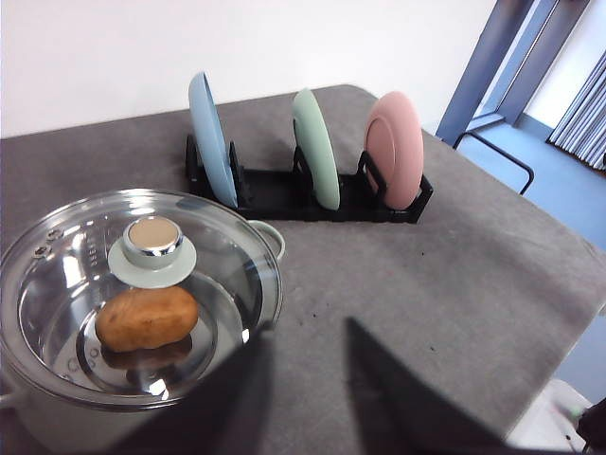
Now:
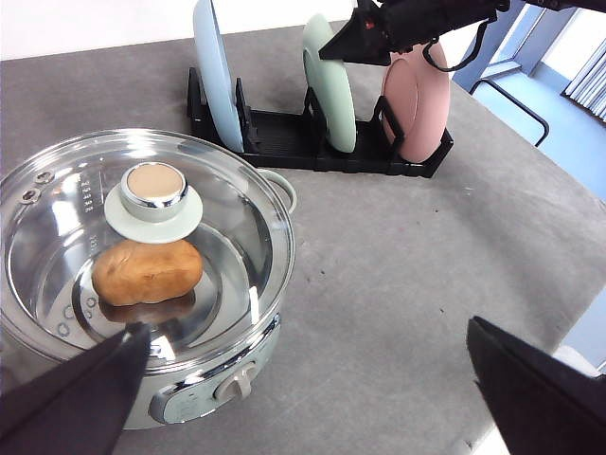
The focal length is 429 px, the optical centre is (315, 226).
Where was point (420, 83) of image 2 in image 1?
[397, 138]
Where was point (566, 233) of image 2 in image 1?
[550, 270]
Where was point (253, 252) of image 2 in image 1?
[244, 296]
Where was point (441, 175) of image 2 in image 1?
[426, 221]
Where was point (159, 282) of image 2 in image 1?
[157, 327]
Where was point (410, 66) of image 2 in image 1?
[387, 123]
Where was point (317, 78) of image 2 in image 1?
[303, 138]
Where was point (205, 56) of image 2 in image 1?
[200, 124]
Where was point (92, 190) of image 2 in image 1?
[97, 245]
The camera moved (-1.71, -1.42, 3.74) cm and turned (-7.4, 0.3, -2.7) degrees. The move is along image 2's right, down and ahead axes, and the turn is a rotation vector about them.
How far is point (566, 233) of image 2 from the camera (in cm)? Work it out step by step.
Match in image 1: (550, 270)
Lens distortion: small
Without the rotation = (550, 270) rotated by (7.4, -0.3, 2.7) degrees = (545, 225)
Parallax in x = 545 - 566 = -21 px
Pixels from centre = 545 - 315 = 230 px
Depth = (focal length * move right - pixels from centre * move ahead) / parallax = (429 * (-1.71) - 230 * 3.74) / (-21) = (-733.59 - 860.2) / (-21) = -1593.79 / (-21) = 75.9 cm
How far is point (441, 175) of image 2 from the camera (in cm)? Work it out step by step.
Match in image 1: (426, 221)
Lens distortion: small
Without the rotation = (426, 221) rotated by (7.4, -0.3, 2.7) degrees = (426, 171)
Parallax in x = 426 - 441 = -15 px
Pixels from centre = 426 - 315 = 111 px
Depth = (focal length * move right - pixels from centre * move ahead) / parallax = (429 * (-1.71) - 111 * 3.74) / (-15) = (-733.59 - 415.14) / (-15) = -1148.73 / (-15) = 76.6 cm
